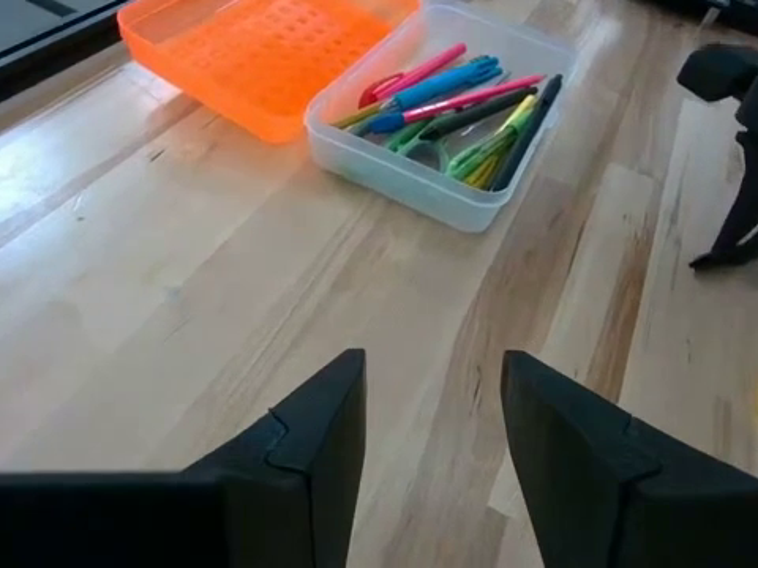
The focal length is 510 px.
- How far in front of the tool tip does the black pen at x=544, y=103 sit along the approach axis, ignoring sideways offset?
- Roughly 29 cm.
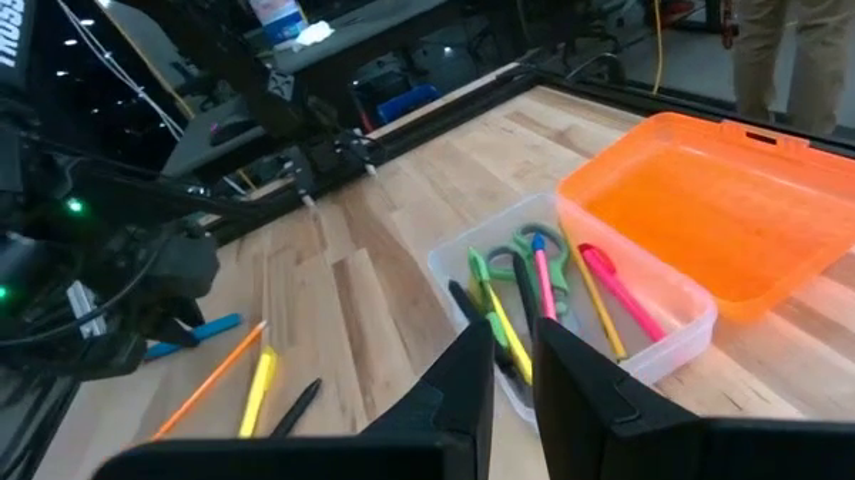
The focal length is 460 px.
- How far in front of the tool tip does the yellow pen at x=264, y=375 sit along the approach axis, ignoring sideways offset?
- Roughly 25 cm.
